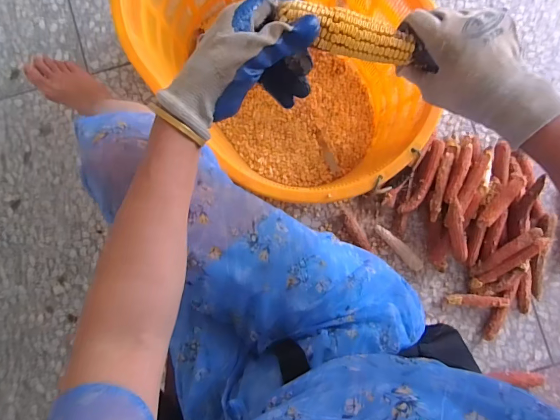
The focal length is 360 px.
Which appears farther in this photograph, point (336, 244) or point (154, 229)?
point (336, 244)

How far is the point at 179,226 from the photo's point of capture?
1.035 ft

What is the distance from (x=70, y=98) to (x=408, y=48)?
0.68 meters

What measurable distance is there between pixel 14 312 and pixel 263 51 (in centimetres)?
101.8

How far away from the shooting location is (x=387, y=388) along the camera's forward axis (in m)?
0.27

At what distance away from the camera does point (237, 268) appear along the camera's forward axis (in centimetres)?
39.4

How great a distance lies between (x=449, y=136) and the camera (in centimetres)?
92.5

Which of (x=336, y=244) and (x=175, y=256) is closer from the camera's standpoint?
(x=175, y=256)

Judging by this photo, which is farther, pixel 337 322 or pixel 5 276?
pixel 5 276

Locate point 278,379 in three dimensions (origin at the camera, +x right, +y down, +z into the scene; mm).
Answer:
(-1, 191, 404)

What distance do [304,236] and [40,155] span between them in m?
0.86

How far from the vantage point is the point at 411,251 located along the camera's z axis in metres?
0.88

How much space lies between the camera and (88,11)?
0.96 metres

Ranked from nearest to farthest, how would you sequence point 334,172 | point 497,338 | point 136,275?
point 136,275 → point 334,172 → point 497,338

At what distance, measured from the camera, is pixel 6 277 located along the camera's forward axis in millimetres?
939

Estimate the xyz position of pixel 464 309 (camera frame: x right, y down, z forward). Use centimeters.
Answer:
(47.2, 25.6, 91.5)

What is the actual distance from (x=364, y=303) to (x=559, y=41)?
3.271ft

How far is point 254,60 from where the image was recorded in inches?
11.42

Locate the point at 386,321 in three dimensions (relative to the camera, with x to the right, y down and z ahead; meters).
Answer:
(0.129, 0.136, 0.433)

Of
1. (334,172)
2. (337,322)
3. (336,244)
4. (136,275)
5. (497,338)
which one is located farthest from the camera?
(497,338)

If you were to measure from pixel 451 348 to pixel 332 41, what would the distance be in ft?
1.36

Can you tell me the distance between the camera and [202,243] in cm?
38.0

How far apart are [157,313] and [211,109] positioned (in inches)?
7.03
